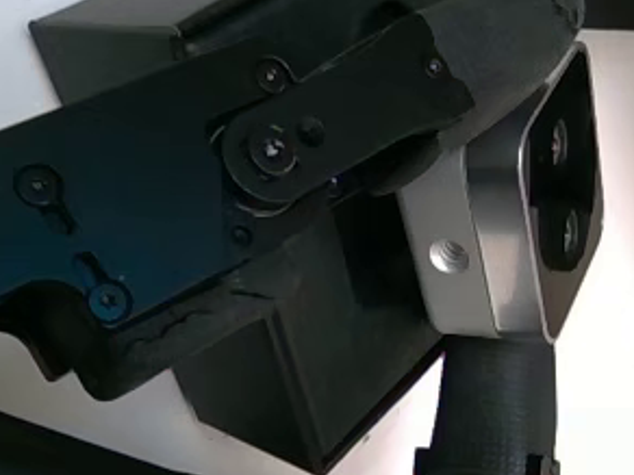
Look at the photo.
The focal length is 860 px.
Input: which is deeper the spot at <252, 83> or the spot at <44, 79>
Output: The spot at <44, 79>
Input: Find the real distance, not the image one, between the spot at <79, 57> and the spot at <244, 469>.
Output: Approximately 9.5 cm
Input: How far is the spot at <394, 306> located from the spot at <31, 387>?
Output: Approximately 6.6 cm
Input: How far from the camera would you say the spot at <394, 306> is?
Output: Approximately 15.6 cm
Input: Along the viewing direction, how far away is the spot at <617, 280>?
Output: Approximately 30.9 cm
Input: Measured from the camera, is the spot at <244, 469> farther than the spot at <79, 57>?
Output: Yes
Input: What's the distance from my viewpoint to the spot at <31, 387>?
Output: Approximately 15.0 cm
